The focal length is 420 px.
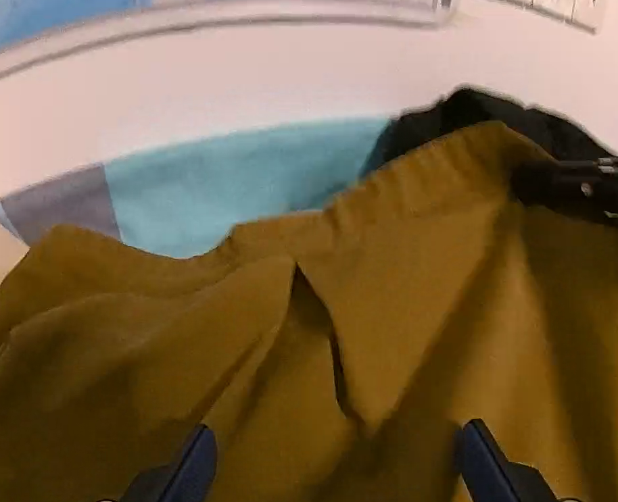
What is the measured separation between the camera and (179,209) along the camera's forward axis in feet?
1.025

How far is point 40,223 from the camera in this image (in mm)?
265

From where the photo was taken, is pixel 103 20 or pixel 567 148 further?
pixel 567 148

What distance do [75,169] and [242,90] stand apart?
0.457 feet

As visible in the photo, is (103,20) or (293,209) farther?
(293,209)

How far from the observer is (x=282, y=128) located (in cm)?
33.4

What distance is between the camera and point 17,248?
0.679 feet

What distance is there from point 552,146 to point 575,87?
0.737ft

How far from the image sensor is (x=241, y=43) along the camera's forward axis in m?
0.280

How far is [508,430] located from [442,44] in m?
0.350

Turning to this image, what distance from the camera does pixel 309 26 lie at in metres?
0.291

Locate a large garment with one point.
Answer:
(401, 364)

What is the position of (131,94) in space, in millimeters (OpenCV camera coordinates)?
(-127, -116, 267)

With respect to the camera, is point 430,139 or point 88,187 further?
point 430,139

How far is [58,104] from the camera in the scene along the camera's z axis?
0.243m

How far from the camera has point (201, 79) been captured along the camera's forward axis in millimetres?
285

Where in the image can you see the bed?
(226, 175)

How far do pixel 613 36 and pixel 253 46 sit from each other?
50.8 centimetres

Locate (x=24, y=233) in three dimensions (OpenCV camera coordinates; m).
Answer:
(-0.213, -0.022, 0.261)
